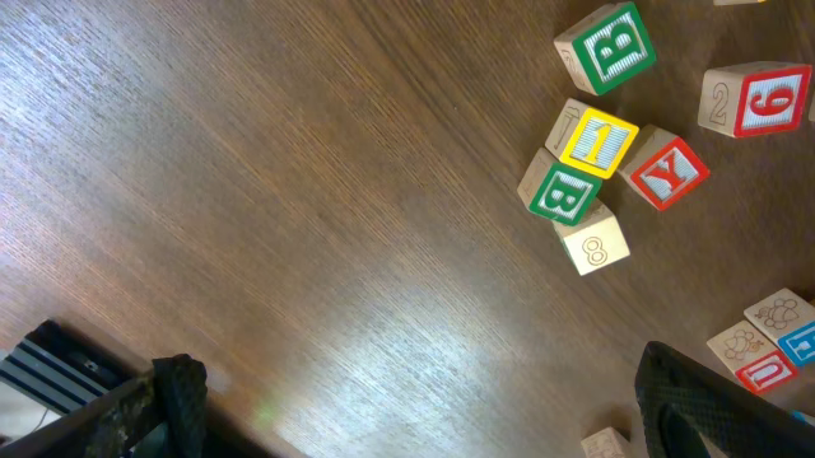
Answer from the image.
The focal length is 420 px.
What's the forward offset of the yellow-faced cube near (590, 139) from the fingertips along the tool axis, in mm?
137 millimetres
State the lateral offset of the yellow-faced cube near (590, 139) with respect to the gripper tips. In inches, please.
right: 3.6 inches
